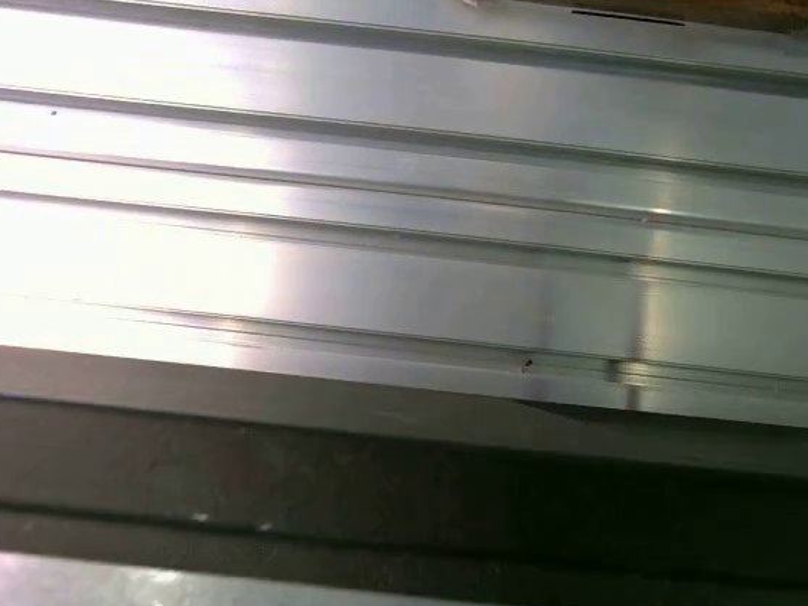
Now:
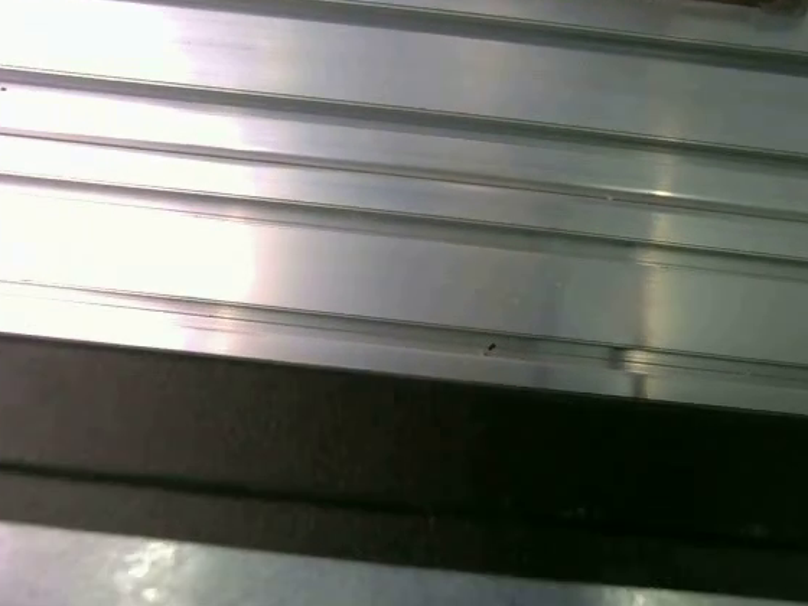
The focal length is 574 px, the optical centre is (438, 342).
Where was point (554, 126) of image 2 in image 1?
[559, 146]
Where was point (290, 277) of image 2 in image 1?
[308, 293]
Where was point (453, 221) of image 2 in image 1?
[461, 238]
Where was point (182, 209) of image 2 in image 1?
[200, 226]
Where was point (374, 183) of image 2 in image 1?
[385, 202]
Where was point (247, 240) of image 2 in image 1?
[267, 257]
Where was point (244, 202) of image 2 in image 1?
[261, 220]
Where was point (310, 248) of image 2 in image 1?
[325, 265]
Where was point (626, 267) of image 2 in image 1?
[625, 282]
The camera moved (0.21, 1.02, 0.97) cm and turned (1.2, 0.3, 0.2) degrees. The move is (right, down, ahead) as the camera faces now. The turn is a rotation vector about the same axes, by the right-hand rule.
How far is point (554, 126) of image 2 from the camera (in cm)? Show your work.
Match in image 1: (559, 146)
Lens distortion: small
Corrected for the turn = (559, 146) rotated by (-1.2, -0.3, -0.2) degrees = (554, 159)
Parallax in y = 159 - 126 = 33 px
Pixels from centre = 159 - 342 = -183 px
Depth = (focal length * move down - pixels from centre * move ahead) / parallax = (574 * 1.02 - (-183) * 0.97) / 33 = (585.48 - (-177.51)) / 33 = 762.99 / 33 = 23.1 cm
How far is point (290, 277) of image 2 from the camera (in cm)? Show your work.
Match in image 1: (308, 293)
Lens distortion: small
Corrected for the turn = (308, 293) rotated by (-1.2, -0.3, -0.2) degrees = (305, 305)
Parallax in y = 305 - 277 = 28 px
Pixels from centre = 305 - 342 = -37 px
Depth = (focal length * move down - pixels from centre * move ahead) / parallax = (574 * 1.02 - (-37) * 0.97) / 28 = (585.48 - (-35.89)) / 28 = 621.37 / 28 = 22.2 cm
